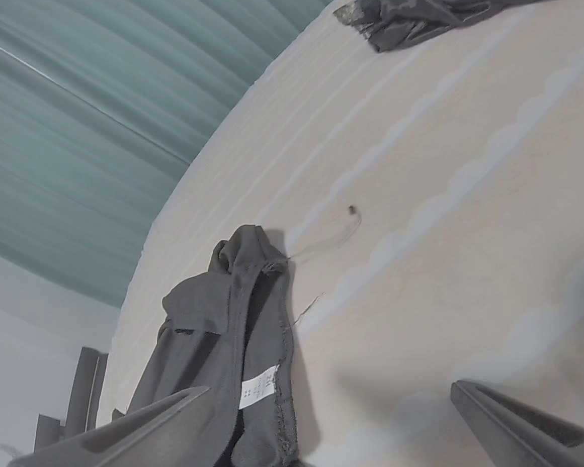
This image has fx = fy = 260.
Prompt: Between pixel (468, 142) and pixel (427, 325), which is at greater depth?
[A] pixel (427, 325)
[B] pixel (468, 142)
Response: [B] pixel (468, 142)

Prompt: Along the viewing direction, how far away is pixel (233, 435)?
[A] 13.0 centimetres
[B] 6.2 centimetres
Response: [A] 13.0 centimetres

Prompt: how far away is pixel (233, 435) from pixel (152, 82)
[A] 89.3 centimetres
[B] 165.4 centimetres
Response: [B] 165.4 centimetres

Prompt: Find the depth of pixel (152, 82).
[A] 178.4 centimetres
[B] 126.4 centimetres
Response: [B] 126.4 centimetres

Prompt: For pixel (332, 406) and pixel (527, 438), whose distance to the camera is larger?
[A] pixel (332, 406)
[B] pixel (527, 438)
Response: [A] pixel (332, 406)

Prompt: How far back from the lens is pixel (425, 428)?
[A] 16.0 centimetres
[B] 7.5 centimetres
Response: [B] 7.5 centimetres

